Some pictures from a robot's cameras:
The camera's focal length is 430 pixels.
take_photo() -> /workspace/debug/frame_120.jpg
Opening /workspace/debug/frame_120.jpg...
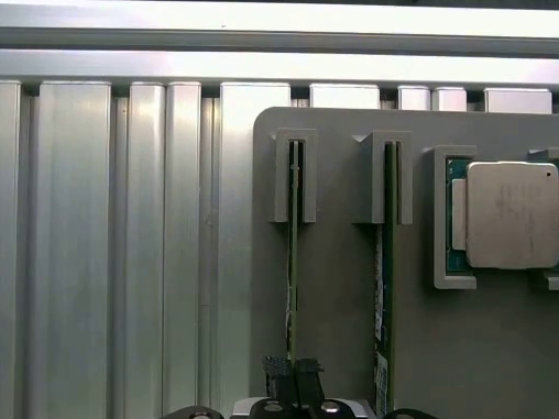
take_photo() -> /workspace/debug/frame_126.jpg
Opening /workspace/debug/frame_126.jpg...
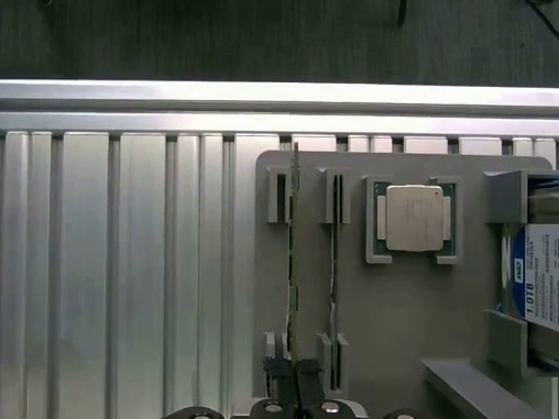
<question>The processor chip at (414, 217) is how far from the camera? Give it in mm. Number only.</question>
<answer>285</answer>
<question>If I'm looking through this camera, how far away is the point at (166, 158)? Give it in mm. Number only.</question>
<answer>305</answer>
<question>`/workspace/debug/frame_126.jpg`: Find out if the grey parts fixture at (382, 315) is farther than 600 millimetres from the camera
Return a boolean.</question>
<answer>False</answer>
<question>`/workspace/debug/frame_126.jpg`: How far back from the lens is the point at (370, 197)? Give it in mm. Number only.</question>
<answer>287</answer>
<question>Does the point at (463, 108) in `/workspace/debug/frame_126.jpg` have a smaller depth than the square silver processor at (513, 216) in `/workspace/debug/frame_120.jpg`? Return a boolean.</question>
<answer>False</answer>
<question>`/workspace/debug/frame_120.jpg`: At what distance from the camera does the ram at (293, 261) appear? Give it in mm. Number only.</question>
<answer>160</answer>
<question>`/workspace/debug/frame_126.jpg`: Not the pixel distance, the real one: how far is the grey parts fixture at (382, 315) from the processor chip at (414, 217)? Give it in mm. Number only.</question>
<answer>70</answer>
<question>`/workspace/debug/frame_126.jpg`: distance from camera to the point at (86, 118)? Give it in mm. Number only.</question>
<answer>298</answer>
